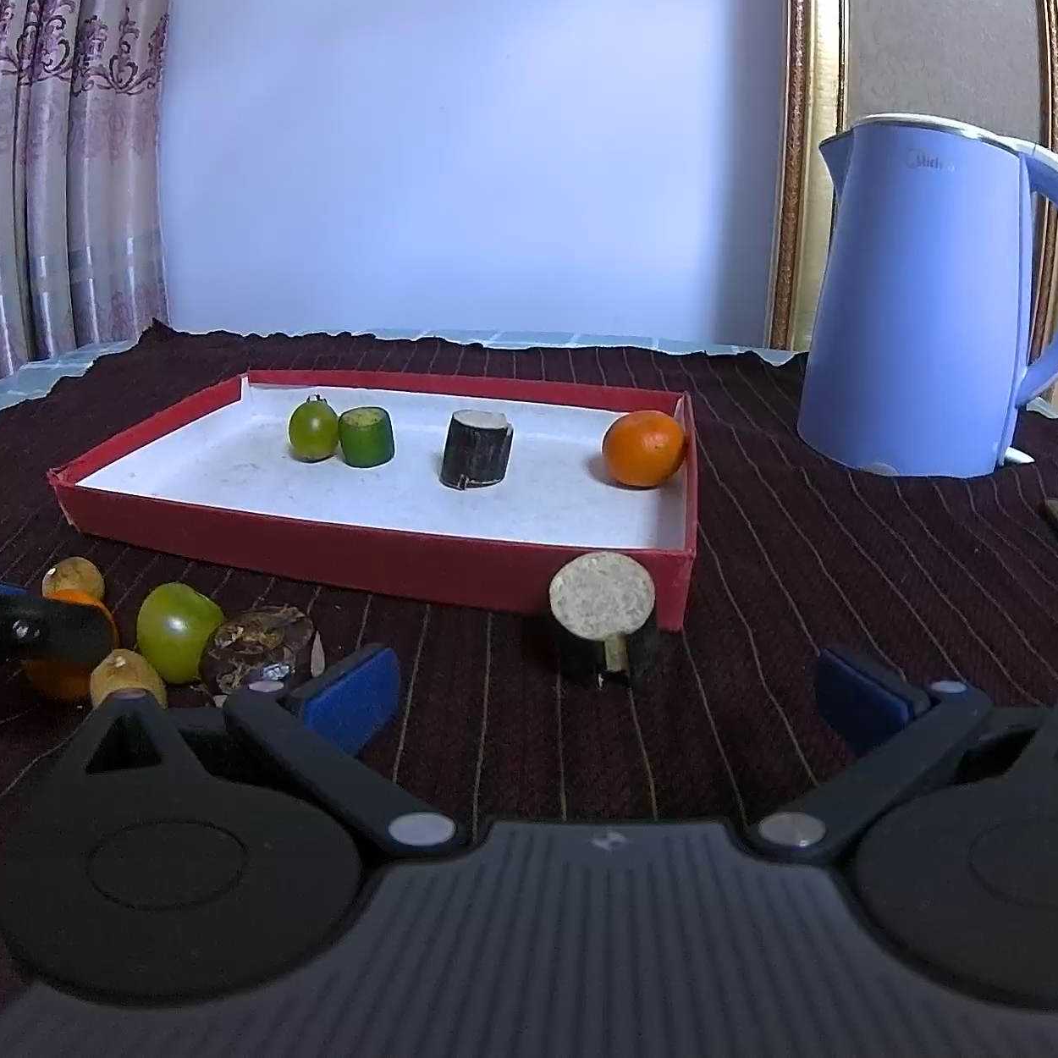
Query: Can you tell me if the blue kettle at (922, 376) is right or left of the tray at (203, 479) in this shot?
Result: right
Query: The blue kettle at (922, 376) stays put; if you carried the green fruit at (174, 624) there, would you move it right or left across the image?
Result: right
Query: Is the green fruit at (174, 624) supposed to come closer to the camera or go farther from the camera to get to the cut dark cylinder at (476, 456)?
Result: farther
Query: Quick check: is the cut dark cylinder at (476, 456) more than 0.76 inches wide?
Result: Yes.
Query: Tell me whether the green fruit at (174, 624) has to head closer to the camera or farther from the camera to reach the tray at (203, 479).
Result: farther
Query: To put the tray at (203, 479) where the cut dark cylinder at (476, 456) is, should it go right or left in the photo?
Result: right
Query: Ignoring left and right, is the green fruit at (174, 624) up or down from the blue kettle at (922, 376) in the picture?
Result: down
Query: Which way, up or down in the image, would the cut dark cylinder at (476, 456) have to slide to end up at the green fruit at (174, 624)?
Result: down
